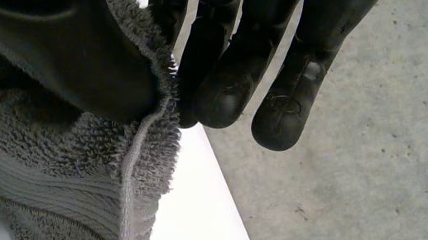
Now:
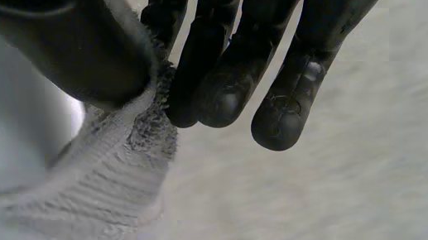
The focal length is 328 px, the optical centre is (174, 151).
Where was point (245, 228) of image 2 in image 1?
[337, 173]
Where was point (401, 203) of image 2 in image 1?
out of view
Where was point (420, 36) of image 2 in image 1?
out of view
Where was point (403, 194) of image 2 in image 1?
out of view
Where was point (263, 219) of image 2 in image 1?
[358, 163]
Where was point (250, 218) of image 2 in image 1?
[343, 163]
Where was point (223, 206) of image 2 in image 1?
[312, 151]
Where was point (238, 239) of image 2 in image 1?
[328, 185]
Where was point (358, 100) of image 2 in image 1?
out of view
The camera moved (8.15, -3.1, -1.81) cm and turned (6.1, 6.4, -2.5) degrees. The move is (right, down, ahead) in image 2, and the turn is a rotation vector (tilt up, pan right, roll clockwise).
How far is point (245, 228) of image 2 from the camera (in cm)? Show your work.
Same point in image 1: (337, 173)
Lens distortion: small
With the camera's turn undone = (337, 173) rotated by (-6.1, -6.4, 2.5) degrees = (294, 213)
Disparity in x = 294 - 245 = 49 px
Pixels from centre = 294 - 174 = 120 px
Depth = (focal length * move right - pixels from centre * move ahead) / disparity = (328 * 8.15 - 120 * (-1.81)) / 49 = (2673.2 - (-217.2)) / 49 = 2890.4 / 49 = 59.0 cm
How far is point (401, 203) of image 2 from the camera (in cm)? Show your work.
Same point in image 1: out of view, so can't triangulate
Depth by eye ~ 51.1 cm
